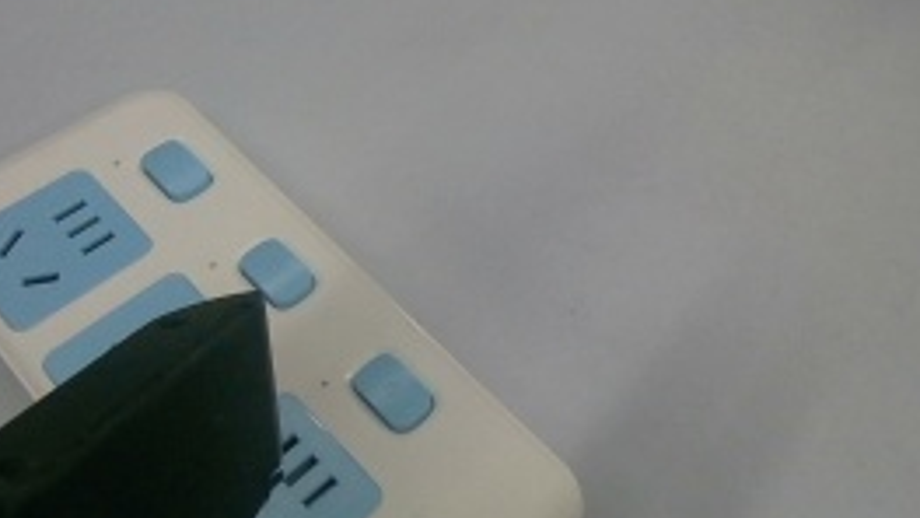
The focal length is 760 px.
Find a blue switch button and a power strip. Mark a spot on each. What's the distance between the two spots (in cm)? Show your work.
Blue switch button: pixel (390, 390), depth: about 17.4 cm
Power strip: pixel (124, 222), depth: about 18.4 cm
Offset across the image: about 7.8 cm
Depth offset = 18.4 - 17.4 = 1.0 cm
Total distance = sqrt(offset across the image^2 + depth offset^2) = sqrt(7.8^2 + 1.0^2) = 7.9 cm
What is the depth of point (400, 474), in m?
0.165
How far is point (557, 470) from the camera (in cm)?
16.9
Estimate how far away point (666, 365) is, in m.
0.214
